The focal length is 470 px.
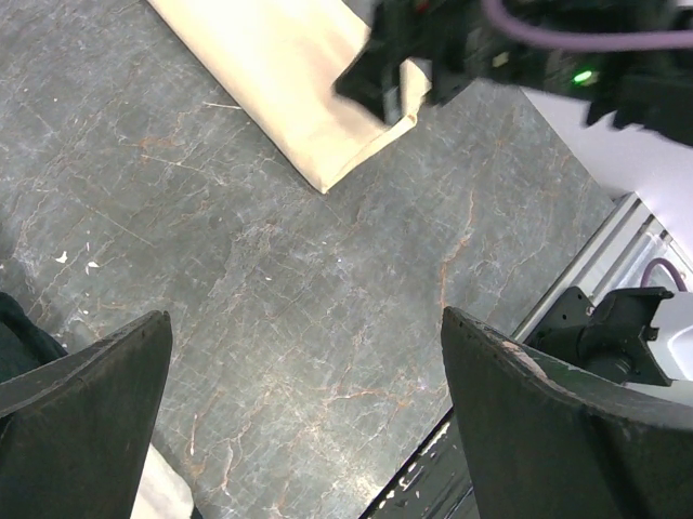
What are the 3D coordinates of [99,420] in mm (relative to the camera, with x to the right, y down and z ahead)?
(-52, 34, 93)

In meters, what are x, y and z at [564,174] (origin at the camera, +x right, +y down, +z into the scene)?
(0.296, -0.116, 0.660)

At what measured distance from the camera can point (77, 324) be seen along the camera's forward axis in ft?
1.237

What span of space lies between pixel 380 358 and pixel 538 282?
0.782ft

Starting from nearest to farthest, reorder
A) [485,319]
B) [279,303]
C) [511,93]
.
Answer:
[279,303], [485,319], [511,93]

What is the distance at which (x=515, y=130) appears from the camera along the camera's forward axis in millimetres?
647

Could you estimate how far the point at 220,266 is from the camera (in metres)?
0.439

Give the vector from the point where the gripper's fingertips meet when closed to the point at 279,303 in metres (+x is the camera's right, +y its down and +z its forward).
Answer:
(-0.052, 0.024, 0.303)

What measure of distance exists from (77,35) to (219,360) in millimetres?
350

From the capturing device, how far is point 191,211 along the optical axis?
44.1cm

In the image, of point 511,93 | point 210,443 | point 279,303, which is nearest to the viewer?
point 210,443

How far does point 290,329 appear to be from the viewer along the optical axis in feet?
1.476

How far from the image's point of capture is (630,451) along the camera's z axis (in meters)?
0.064

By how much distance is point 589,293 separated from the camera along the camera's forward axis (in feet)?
2.017

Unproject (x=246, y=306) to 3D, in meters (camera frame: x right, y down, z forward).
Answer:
(-0.096, 0.045, 0.438)

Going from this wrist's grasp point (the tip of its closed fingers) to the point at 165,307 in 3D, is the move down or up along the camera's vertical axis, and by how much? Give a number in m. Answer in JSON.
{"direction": "down", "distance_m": 0.024}

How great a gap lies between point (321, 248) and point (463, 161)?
23.1cm

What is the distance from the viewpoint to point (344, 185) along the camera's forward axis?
1.696 feet

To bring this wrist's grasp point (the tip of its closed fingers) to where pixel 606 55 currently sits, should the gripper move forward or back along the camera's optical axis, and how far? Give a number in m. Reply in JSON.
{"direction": "forward", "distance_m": 0.133}

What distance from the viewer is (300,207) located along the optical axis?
48.8 centimetres

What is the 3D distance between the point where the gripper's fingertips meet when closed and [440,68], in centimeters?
26.6

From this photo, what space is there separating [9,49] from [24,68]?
0.024m

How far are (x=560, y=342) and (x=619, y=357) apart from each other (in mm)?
77

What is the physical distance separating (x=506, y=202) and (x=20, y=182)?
531 mm

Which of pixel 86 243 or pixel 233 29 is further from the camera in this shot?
pixel 233 29

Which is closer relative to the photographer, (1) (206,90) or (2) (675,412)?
(2) (675,412)

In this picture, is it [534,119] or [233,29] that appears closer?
[233,29]
